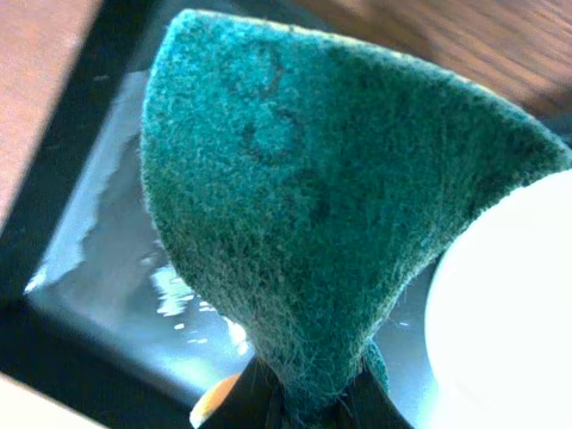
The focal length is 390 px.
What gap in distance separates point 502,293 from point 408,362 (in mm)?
78

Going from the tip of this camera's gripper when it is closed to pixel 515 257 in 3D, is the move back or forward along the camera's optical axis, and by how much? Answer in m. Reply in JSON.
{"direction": "forward", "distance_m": 0.133}

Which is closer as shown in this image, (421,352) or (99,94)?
(99,94)

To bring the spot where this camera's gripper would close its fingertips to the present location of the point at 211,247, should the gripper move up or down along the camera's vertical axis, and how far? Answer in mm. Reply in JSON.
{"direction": "up", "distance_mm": 29}

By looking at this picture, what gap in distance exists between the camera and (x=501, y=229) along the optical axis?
22.8cm

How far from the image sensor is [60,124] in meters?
0.219

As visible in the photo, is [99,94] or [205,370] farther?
[205,370]

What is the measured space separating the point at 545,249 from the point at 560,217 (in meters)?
0.022

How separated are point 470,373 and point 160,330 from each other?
0.215 metres

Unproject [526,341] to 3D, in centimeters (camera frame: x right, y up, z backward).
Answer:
(15.3, -8.1, -23.5)

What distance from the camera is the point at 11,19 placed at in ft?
0.807

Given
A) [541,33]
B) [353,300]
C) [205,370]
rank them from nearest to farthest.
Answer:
[353,300], [541,33], [205,370]

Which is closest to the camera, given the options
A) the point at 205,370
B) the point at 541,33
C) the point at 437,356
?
the point at 541,33

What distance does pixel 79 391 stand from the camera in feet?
0.838

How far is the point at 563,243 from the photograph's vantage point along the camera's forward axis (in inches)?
9.05

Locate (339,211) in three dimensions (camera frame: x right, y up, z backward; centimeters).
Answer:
(0.8, 0.0, -5.7)

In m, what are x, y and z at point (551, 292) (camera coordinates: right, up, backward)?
(0.163, -0.048, -0.227)

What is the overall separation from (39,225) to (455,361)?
0.934 feet

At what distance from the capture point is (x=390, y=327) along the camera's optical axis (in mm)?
257

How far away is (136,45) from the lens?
23.8cm

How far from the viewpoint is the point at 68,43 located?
0.806 ft

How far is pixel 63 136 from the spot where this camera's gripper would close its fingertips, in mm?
202

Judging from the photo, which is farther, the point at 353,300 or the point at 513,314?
the point at 513,314

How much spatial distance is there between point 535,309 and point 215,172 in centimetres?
24.6

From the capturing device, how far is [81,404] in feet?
0.818

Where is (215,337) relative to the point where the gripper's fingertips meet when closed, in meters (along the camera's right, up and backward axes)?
(-0.053, -0.051, -0.175)

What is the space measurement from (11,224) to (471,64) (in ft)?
0.940
